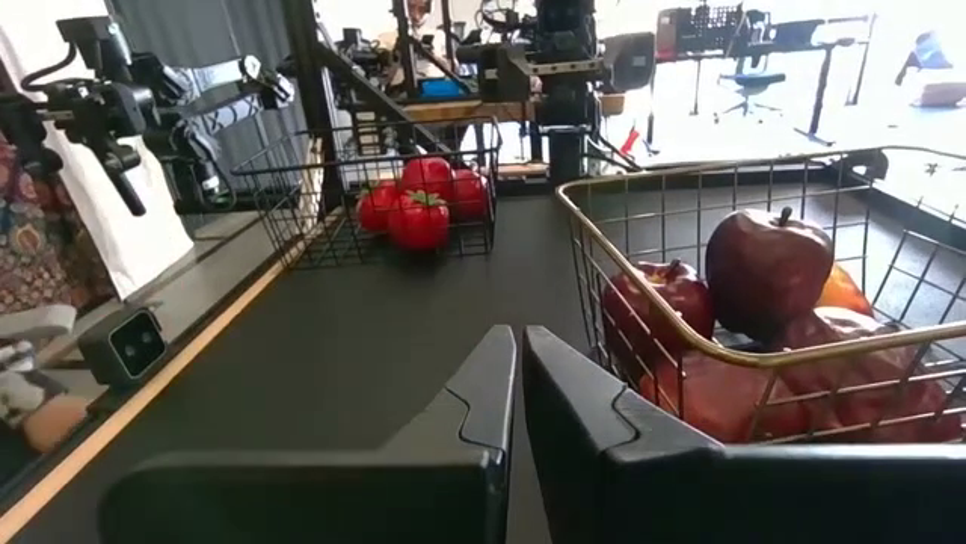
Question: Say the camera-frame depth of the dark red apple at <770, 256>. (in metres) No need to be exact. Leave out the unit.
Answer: 0.28

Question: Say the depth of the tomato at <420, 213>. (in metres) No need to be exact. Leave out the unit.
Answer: 0.56

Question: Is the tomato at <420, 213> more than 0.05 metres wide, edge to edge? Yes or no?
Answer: yes

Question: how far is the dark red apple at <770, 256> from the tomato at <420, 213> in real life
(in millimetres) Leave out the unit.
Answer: 366

